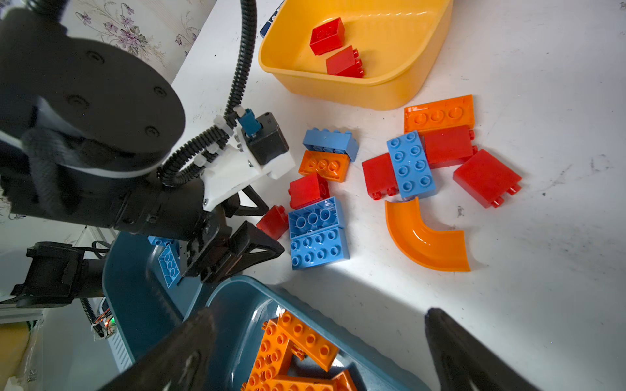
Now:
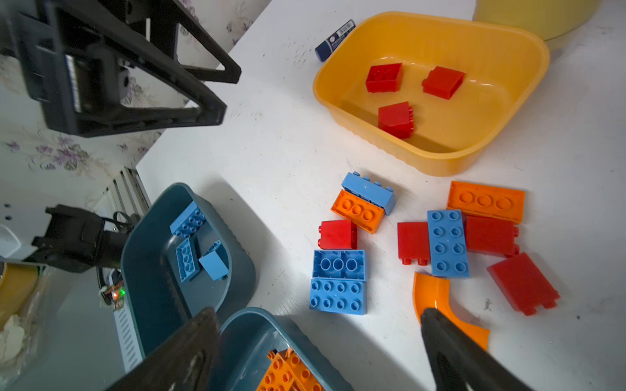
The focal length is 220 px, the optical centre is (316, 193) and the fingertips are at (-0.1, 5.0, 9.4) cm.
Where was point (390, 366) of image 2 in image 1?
[380, 300]
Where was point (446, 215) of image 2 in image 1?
[404, 138]
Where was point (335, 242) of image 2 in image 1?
[305, 198]
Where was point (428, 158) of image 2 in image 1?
[373, 84]
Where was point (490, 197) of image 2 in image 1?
[442, 111]
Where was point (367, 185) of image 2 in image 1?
[326, 135]
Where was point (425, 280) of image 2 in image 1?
[396, 207]
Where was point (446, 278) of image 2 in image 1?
[415, 198]
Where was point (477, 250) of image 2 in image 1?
[439, 162]
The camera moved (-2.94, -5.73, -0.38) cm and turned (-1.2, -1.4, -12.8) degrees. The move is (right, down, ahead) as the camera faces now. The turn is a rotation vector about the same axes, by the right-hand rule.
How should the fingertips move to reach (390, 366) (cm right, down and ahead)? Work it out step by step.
Match in image 1: (380, 300)
Lens distortion: small, but non-square pixels can throw off triangulation
Depth by eye ≈ 22.1 cm
Right of the camera ≈ 7.4 cm
Down from the camera ≈ 16.3 cm
From the fingertips = (right, down, depth) - fingertips = (7.4, 16.3, 22.1) - (-0.1, 5.0, 9.4) = (7.5, 11.3, 12.7) cm
If I closed now, would that point be between the fingertips? no
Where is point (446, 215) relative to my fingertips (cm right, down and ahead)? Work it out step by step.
Match in image 1: (404, 138)
Lens distortion: small, but non-square pixels can throw off triangulation
Depth by eye ≈ 23.2 cm
Right of the camera ≈ 13.8 cm
Down from the camera ≈ 2.2 cm
From the fingertips = (right, down, depth) - fingertips = (13.8, 2.2, 23.2) - (-0.1, 5.0, 9.4) = (13.9, -2.8, 13.8) cm
If I closed now, would that point be between the fingertips? no
